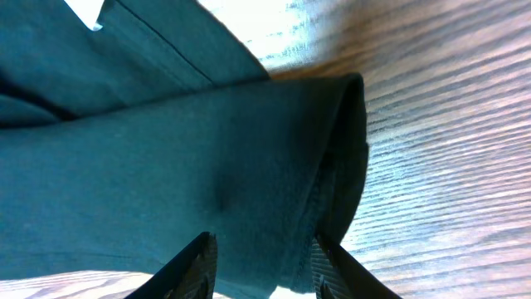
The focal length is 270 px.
gripper-frame offset to the small white tag at <85, 12> (cm; count right and up and forward as positive): [-6.5, 7.6, 3.7]
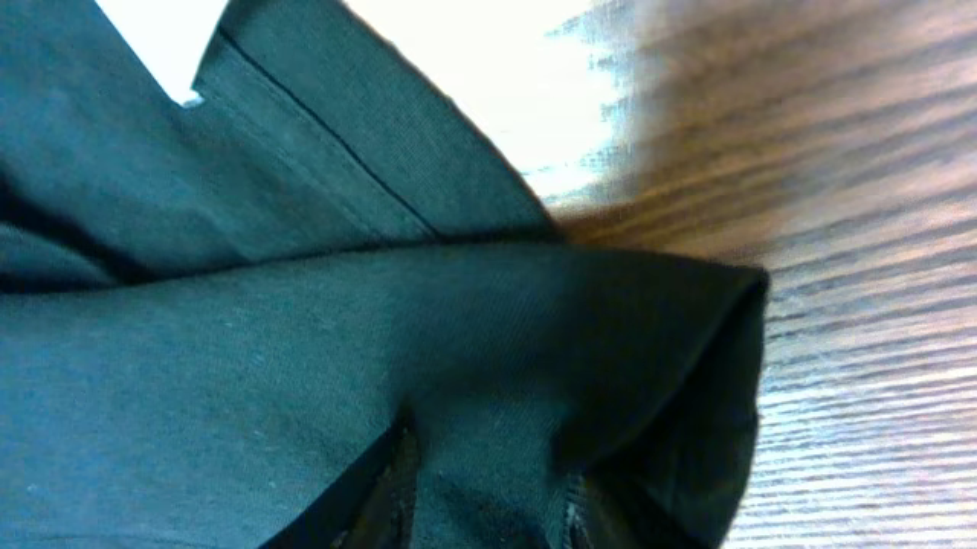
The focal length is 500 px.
gripper-frame offset to the small white tag at <168, 28> (cm; use signs: + is right and up and forward): [-5.4, 7.4, 2.2]
